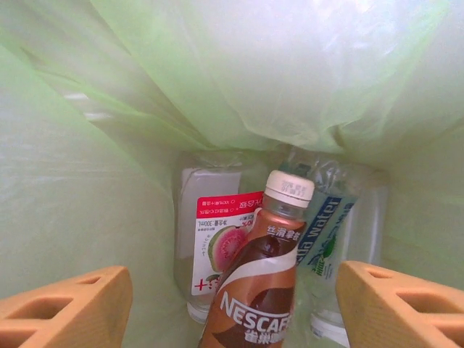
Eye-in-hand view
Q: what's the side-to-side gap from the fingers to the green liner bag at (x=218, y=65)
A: 0.6 centimeters to the left, roughly.
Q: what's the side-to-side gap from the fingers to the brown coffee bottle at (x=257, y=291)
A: 1.7 centimeters to the right, roughly.
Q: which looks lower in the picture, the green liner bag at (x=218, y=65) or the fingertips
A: The fingertips are lower in the picture.
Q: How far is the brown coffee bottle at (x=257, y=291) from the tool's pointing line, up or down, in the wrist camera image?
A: Roughly 7.7 centimeters down.
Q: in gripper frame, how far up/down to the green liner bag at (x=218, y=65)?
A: Go 5.9 centimeters up.
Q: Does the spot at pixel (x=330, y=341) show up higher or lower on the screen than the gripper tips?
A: The spot at pixel (x=330, y=341) is lower in the frame.
